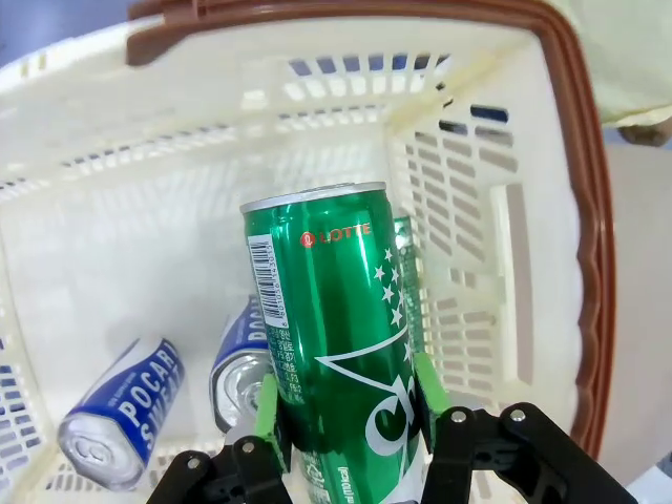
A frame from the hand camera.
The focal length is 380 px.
Prompt: Does the green can at column 337, row 337 or the white crate at column 526, row 273 sit farther from the camera?
Response: white crate

Prompt: Identify whichever of the spot at column 563, row 235 and the spot at column 351, row 141 lies farther from the camera.
Response: spot at column 351, row 141

Prompt: Which one's further back, the spot at column 302, row 453 or the spot at column 51, row 160?
Response: spot at column 51, row 160

Prompt: Depth estimate for the spot at column 130, row 63, please. In centimeters, please. Digits only.
Response: 9.8

Prompt: Give me the depth of the spot at column 302, row 429. In centimeters, please. Digits only.
Response: 11.7

